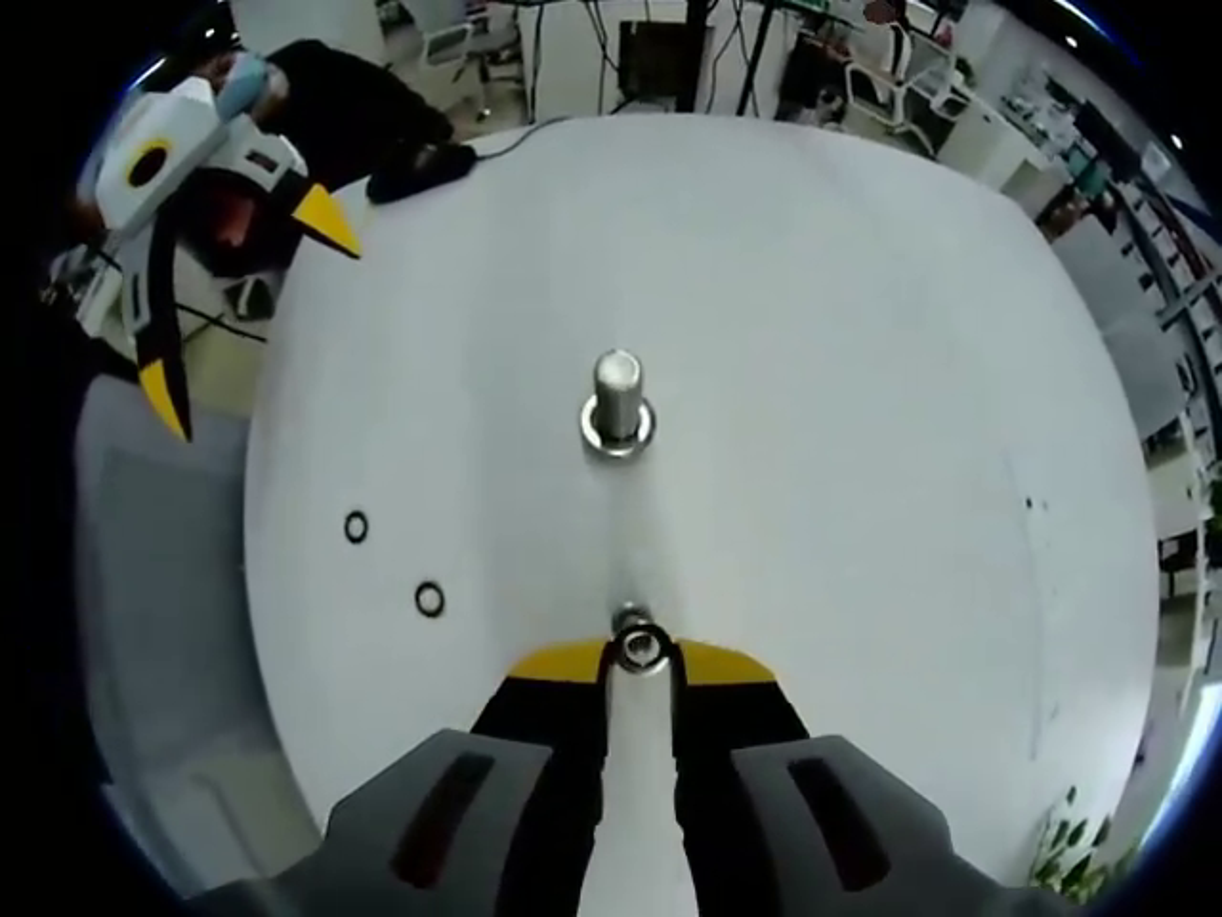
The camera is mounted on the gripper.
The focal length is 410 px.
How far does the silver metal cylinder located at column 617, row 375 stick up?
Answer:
Its top is 2.6 inches up.
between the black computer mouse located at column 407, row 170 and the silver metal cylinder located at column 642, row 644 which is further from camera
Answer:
That's the black computer mouse.
